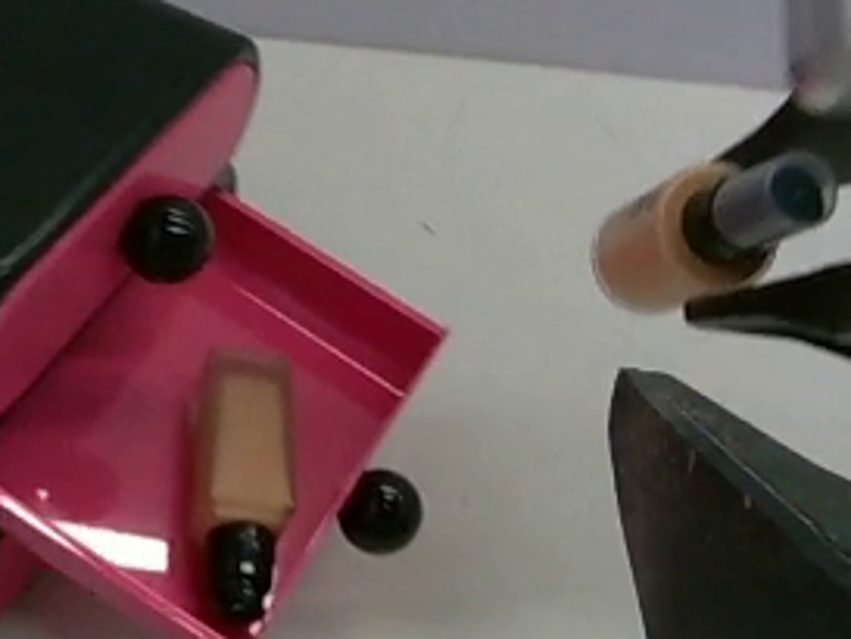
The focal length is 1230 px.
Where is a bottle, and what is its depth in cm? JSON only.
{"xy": [684, 232], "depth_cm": 33.2}
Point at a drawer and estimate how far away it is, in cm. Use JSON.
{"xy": [341, 316], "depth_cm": 49.5}
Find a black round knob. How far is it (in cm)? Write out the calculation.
Position in the image: (381, 506)
Edge pixels: (365, 549), (401, 476)
Apparent span = sqrt((401 - 365)**2 + (549 - 476)**2) = 81 px
Actual span ~ 2.8 cm
Depth = focal length * actual span / apparent span = 1230 * 2.8 / 81 = 42.5 cm
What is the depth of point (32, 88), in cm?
39.8
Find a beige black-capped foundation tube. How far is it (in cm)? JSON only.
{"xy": [244, 450], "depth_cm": 41.7}
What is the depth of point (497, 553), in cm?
52.5
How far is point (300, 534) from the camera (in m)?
0.416
